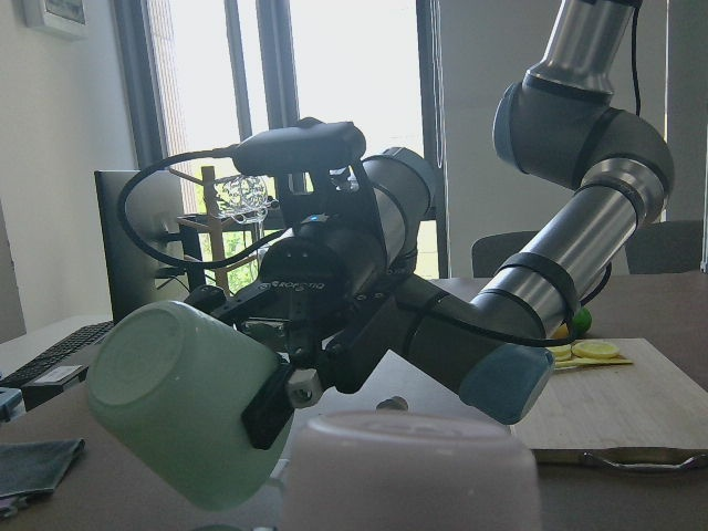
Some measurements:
**Question:** What's the depth to the surface at (69,502)?
[A] 52.3cm
[B] 104.1cm
**Answer:** [A] 52.3cm

**Question:** Along the viewing direction, how far away is the surface at (308,346)?
[A] 25.3cm
[B] 53.9cm
**Answer:** [A] 25.3cm

**Question:** How far back from the lens is the surface at (342,230)?
[A] 19.2cm
[B] 32.1cm
**Answer:** [B] 32.1cm

**Question:** The surface at (511,419) is how far from the camera?
[A] 107.4cm
[B] 174.6cm
[C] 40.6cm
[D] 66.0cm
**Answer:** [C] 40.6cm

**Question:** Could you tell me how far apart the surface at (511,419) and the surface at (488,497) really are?
[A] 50.1cm
[B] 34.4cm
**Answer:** [B] 34.4cm

**Question:** Camera-to-surface at (50,31) range?
[A] 807.3cm
[B] 438.4cm
[C] 129.3cm
[D] 238.1cm
**Answer:** [D] 238.1cm

